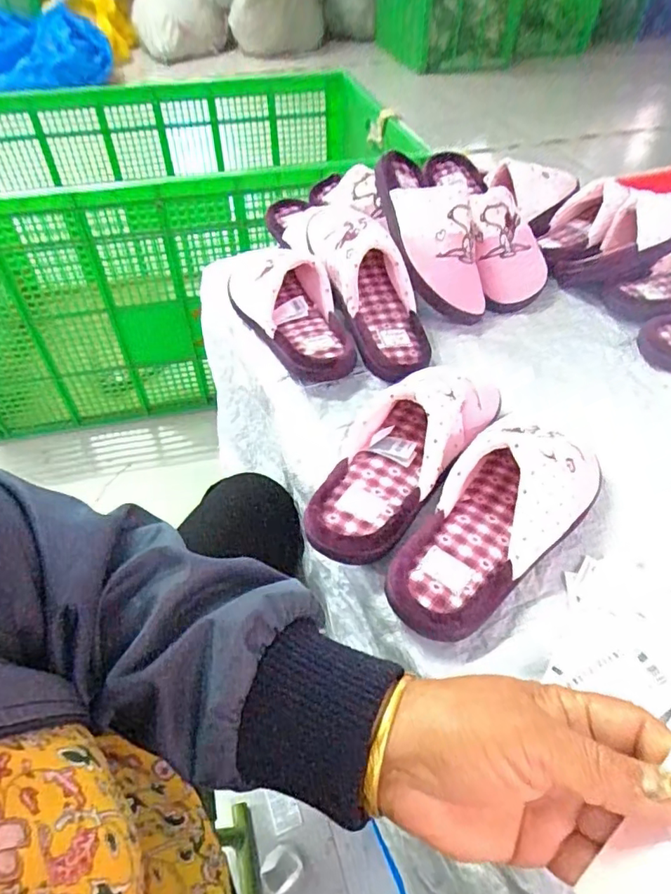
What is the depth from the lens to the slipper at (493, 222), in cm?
68.5
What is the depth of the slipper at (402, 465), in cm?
45.9
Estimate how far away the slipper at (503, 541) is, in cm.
40.9
